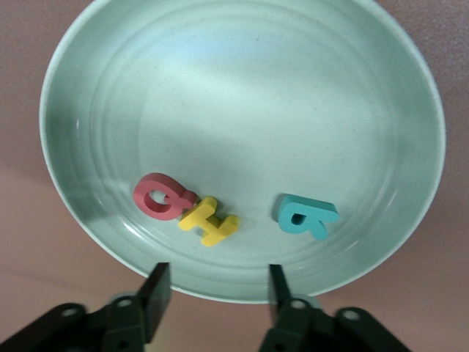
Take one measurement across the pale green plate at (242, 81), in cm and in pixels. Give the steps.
Actual size: about 19.0 cm
Edge pixels: (43, 152), (444, 152)
Size in the image = 444 - 43 = 401 px
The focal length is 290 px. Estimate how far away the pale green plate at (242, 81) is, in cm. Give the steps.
Distance from the camera = focal length * actual size / size in the image = 290 * 19.0 / 401 = 13.7 cm
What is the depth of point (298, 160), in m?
0.16
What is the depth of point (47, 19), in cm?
13.4
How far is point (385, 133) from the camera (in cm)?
14.4
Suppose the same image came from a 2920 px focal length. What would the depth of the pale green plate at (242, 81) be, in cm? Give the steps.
Distance from the camera = focal length * actual size / size in the image = 2920 * 19.0 / 401 = 138.4 cm
